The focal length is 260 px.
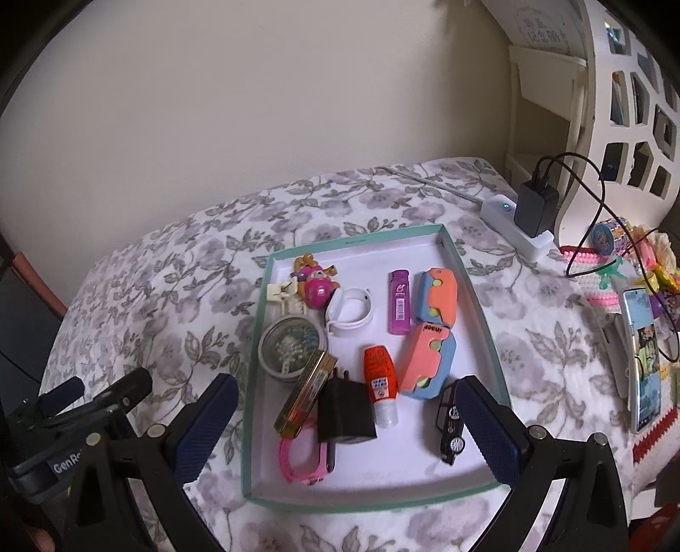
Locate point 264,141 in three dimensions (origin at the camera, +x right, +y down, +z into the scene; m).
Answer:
(-0.168, -0.330, 0.456)

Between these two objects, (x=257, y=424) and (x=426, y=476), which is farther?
(x=257, y=424)

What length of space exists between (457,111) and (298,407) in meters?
0.587

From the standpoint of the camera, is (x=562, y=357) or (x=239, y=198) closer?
(x=562, y=357)

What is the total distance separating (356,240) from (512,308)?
208 millimetres

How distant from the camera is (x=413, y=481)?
6.93 inches

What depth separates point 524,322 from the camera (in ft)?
0.784

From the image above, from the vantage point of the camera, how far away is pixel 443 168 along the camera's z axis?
44.9 centimetres

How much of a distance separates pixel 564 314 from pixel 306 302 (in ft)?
1.004

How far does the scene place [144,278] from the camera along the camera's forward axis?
44.9 centimetres

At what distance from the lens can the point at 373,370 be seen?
8.86 inches

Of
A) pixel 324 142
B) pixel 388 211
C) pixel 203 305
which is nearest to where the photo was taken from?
pixel 203 305

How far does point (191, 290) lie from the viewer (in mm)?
379

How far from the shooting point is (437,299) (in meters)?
0.255

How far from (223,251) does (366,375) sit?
0.334 metres

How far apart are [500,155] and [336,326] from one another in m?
0.566

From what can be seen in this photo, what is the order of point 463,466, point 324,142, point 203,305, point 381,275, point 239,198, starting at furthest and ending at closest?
point 239,198
point 324,142
point 203,305
point 381,275
point 463,466

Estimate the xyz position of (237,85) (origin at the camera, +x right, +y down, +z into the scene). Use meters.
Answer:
(-0.209, -0.418, 0.352)

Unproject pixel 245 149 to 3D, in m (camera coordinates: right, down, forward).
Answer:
(-0.211, -0.320, 0.465)

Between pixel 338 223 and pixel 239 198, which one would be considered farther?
pixel 239 198

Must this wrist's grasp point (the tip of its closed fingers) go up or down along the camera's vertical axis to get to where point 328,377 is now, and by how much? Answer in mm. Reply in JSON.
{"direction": "down", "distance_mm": 32}

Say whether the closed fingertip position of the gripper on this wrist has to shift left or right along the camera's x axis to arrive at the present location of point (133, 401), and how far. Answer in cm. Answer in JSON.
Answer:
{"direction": "left", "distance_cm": 12.5}

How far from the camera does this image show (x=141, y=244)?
559mm

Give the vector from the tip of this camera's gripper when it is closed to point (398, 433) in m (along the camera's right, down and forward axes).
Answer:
(0.046, 0.081, 0.075)

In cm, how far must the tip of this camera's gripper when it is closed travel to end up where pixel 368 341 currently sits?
13.9

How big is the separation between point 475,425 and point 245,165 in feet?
1.954

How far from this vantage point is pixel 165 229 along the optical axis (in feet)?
1.832
